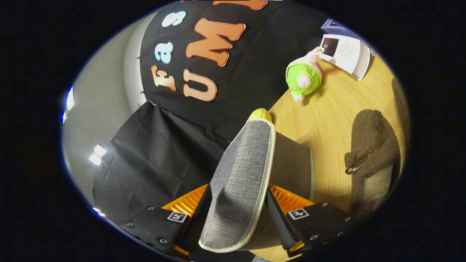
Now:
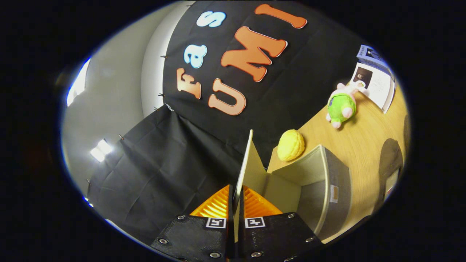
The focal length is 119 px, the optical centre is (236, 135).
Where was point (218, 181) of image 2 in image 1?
[200, 168]
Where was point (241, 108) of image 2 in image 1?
[213, 93]
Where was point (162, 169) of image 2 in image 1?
[150, 162]
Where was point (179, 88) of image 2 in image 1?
[156, 84]
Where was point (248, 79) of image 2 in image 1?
[213, 65]
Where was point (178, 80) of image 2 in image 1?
[154, 77]
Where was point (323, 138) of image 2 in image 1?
[289, 115]
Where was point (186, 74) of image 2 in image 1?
[159, 70]
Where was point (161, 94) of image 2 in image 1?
[142, 92]
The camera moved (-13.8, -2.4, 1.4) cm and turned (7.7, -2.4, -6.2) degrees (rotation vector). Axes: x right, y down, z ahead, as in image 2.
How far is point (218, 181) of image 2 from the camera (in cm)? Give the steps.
In image 1: (200, 168)
Lens distortion: too large to triangulate
Depth by eye ≈ 89.1 cm
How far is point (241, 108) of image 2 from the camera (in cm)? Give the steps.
In image 1: (213, 93)
Lens distortion: too large to triangulate
Depth by eye ≈ 83.3 cm
